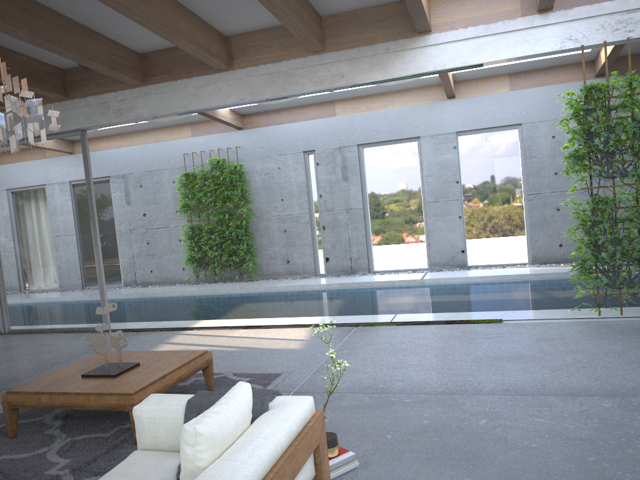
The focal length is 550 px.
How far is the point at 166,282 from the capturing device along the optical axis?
39.5ft

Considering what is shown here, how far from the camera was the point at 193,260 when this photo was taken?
11607 millimetres

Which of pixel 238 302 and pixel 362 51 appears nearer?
pixel 362 51

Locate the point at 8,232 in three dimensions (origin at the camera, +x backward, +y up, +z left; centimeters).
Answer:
(-796, 10, 448)

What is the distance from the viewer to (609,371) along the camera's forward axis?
4.15 m

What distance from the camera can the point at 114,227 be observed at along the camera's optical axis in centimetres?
1241

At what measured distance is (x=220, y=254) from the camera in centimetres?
1135

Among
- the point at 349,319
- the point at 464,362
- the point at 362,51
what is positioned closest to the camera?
the point at 464,362

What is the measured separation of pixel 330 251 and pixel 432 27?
5706 millimetres

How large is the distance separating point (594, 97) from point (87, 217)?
6290 mm

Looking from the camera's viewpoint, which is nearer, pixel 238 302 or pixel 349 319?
pixel 349 319

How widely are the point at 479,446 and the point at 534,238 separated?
7263 mm

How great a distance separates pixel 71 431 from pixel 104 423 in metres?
0.22

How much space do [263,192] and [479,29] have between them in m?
6.28

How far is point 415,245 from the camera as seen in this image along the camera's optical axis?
10.4m

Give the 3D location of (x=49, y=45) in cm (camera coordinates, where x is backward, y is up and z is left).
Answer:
(-544, 191, 266)

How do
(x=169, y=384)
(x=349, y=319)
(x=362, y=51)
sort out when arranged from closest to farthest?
1. (x=169, y=384)
2. (x=362, y=51)
3. (x=349, y=319)

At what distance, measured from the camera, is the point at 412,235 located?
410 inches

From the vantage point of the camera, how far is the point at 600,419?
3355 millimetres

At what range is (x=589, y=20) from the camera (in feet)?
17.6

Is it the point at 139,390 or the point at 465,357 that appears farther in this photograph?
the point at 465,357

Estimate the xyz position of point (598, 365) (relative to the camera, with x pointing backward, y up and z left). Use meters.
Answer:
(-4.30, -0.98, -2.16)

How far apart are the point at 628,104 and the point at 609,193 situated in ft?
14.6
